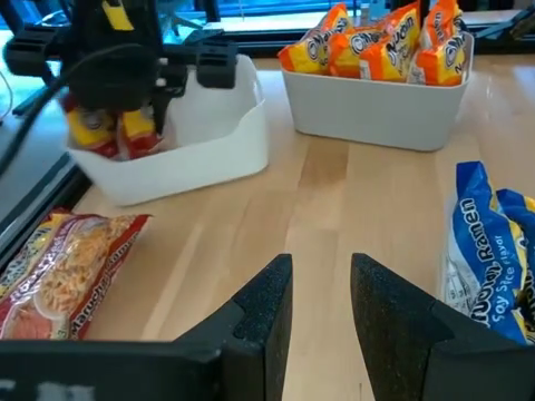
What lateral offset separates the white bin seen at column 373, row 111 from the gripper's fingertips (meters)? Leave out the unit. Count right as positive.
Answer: +0.080
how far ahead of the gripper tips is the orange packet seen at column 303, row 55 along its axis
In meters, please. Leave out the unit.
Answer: 0.317
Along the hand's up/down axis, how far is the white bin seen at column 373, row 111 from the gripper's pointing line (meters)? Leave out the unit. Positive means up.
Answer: +0.017
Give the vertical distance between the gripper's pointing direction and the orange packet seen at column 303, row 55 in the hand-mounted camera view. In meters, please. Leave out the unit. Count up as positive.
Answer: +0.073
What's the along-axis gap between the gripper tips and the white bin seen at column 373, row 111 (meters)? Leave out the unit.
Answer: 0.291
